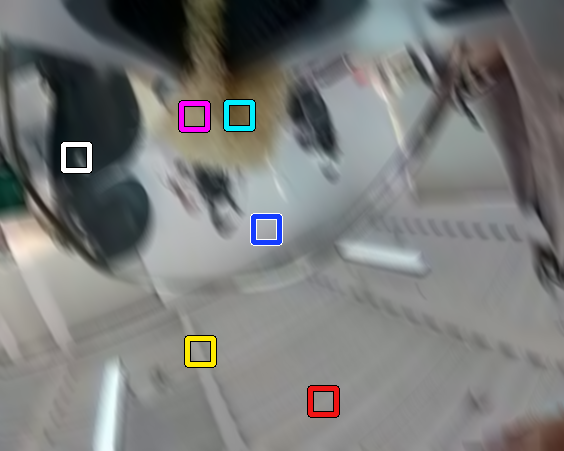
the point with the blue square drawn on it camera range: 3.77 m
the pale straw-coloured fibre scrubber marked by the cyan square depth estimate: 0.10 m
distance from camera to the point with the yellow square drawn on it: 2.35 m
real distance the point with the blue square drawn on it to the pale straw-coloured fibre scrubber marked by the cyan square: 3.68 m
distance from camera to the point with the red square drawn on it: 1.72 m
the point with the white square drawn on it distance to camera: 0.37 m
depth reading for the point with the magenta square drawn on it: 0.09 m
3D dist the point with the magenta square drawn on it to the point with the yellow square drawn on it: 2.77 m
